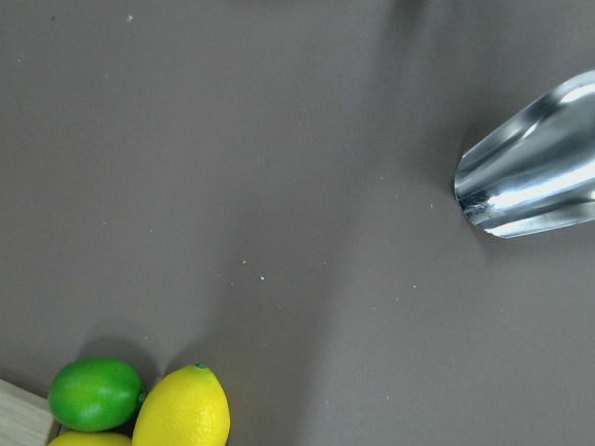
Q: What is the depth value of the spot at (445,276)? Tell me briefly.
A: 14.3 in or so.
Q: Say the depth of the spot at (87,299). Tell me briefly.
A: Roughly 15.6 in.
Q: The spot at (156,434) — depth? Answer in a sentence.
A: I'd say 12.9 in.
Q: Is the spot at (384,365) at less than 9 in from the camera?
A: No.
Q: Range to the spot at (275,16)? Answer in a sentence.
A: It's about 15.3 in away.
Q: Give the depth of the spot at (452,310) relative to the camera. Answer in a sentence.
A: That's 14.2 in.
